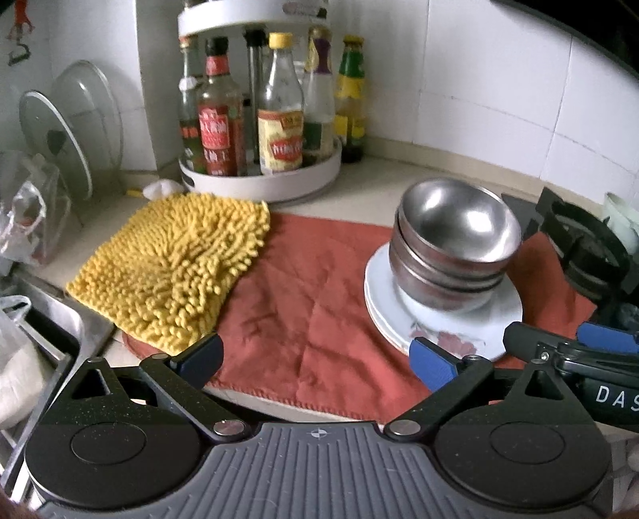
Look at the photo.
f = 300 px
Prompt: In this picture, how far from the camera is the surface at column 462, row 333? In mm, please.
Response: about 248mm

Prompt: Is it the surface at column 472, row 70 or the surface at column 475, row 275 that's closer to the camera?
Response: the surface at column 475, row 275

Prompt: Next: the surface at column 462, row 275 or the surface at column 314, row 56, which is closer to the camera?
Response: the surface at column 462, row 275

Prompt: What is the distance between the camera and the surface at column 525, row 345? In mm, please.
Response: about 119mm

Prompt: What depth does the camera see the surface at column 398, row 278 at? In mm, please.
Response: about 253mm

